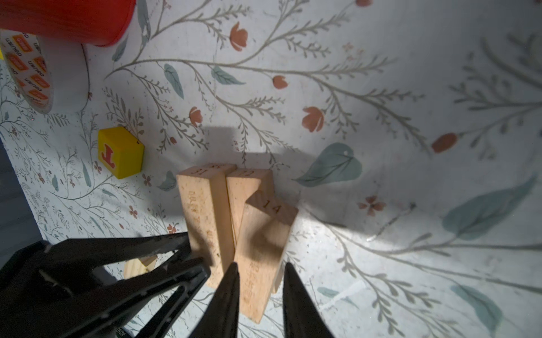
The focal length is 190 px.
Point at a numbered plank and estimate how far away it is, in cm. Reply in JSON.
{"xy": [202, 182], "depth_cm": 10.1}
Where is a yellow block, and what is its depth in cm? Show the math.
Position in the image: (121, 149)
Opposite edges: (121, 126), (121, 178)
Span in pixels = 178 - 126 = 52 px
Physical span ~ 4.1 cm
Distance = focal length * physical span / span in pixels = 190 * 4.1 / 52 = 15.0 cm
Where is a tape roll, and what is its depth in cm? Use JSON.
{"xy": [46, 62], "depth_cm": 14.4}
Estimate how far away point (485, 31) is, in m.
0.063
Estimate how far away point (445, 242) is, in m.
0.085
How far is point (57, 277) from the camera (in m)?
0.103
